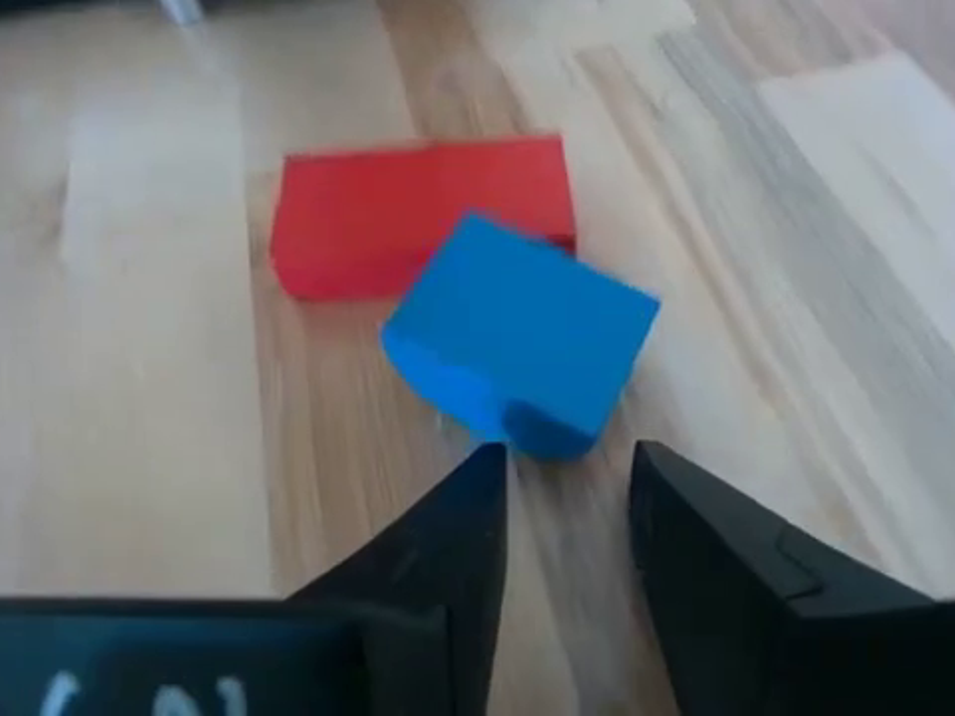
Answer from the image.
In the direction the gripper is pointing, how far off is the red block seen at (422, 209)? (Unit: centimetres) 1.6 centimetres.
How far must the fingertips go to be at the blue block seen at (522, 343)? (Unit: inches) 1.3 inches.
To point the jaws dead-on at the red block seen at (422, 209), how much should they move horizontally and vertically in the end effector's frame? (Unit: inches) Left: 1.0 inches, up: 1.6 inches.
